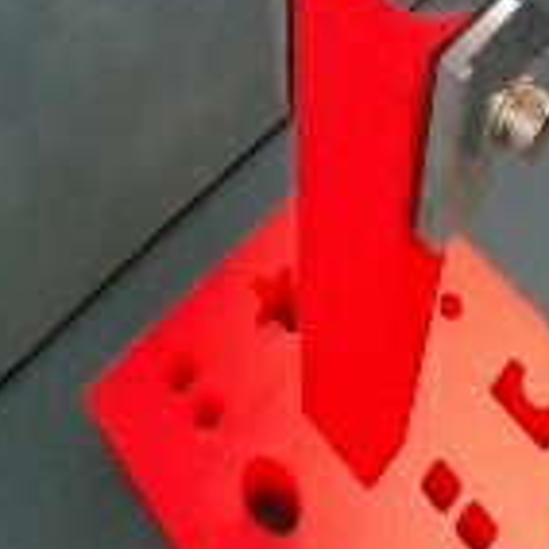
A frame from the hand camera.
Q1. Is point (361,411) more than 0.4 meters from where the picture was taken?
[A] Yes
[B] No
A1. B

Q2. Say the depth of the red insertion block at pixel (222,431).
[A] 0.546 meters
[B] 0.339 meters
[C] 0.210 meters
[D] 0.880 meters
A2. B

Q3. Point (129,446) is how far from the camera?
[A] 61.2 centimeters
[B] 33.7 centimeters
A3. B

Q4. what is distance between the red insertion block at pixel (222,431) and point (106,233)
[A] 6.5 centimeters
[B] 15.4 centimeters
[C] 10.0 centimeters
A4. B

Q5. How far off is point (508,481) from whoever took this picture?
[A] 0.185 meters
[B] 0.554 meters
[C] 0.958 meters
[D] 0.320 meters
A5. D

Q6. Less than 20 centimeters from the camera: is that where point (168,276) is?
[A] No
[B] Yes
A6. A

